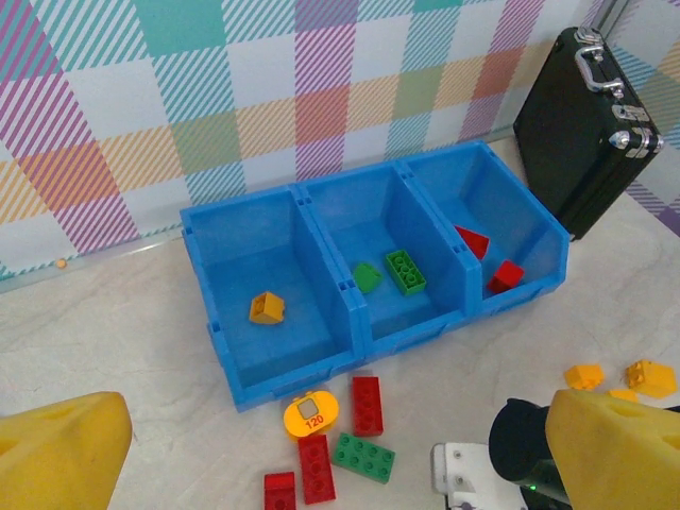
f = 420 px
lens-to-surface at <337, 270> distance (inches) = 19.0
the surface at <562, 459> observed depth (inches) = 3.5
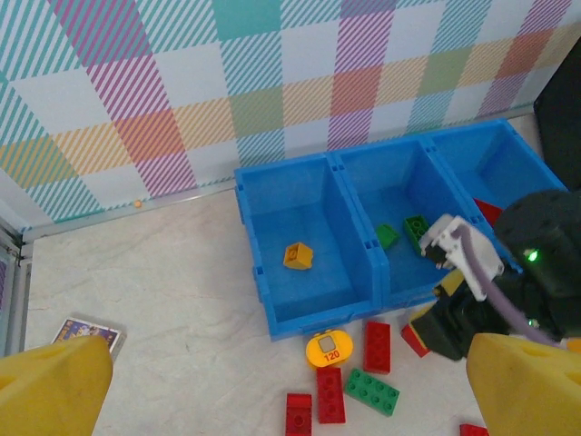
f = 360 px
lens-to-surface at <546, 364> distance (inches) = 2.8
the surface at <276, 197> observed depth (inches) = 23.0
